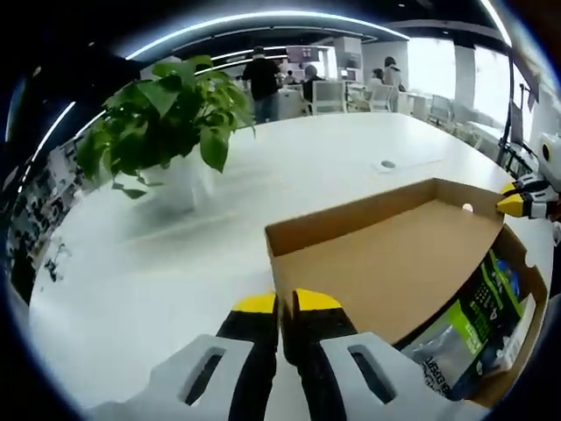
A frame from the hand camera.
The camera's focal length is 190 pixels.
point x=268, y=73 to the lid at x=394, y=263 straight line ... 106.6 inches
deeper of the lid at x=394, y=263 and the plant at x=166, y=124 ... the plant
point x=434, y=199 depth ... 9.4 inches
farther target (point x=268, y=73, point x=387, y=97) ... point x=387, y=97
